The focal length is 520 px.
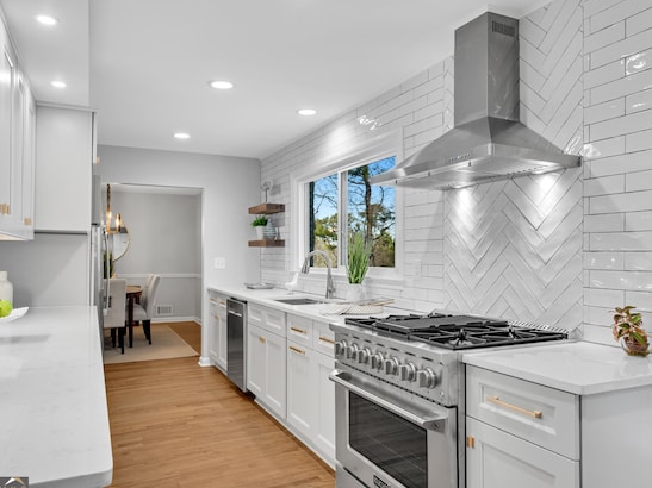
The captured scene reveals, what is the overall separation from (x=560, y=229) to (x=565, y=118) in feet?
1.61

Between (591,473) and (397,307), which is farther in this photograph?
(397,307)

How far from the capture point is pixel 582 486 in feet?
4.88

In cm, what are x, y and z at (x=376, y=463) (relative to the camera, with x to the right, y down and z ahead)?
(23, 100, 235)

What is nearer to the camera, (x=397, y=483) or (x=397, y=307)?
(x=397, y=483)

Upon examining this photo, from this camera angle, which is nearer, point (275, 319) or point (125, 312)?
point (275, 319)

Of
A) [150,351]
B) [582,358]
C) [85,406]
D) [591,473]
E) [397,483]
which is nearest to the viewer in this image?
[85,406]

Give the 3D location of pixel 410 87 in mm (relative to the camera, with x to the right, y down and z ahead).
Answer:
(546, -1009, 3344)

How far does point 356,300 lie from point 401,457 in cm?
151

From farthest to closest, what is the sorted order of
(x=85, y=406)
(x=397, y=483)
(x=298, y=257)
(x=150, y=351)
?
(x=150, y=351) > (x=298, y=257) > (x=397, y=483) > (x=85, y=406)

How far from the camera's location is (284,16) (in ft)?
8.38

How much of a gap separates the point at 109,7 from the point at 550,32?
2.06 m

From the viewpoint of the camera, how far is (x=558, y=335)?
2164 mm

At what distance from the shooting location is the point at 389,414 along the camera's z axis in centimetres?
223

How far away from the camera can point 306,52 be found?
3.01m

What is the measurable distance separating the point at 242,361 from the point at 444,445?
2.83 meters

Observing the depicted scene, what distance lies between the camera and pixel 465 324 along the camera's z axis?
94.1 inches

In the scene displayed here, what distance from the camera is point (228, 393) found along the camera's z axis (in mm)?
4655

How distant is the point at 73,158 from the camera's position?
357cm

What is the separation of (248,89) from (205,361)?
10.8 feet

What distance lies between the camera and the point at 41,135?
3.48 m

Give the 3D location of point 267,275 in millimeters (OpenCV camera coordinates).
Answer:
(-653, 354, 5820)

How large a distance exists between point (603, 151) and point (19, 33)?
8.32 feet
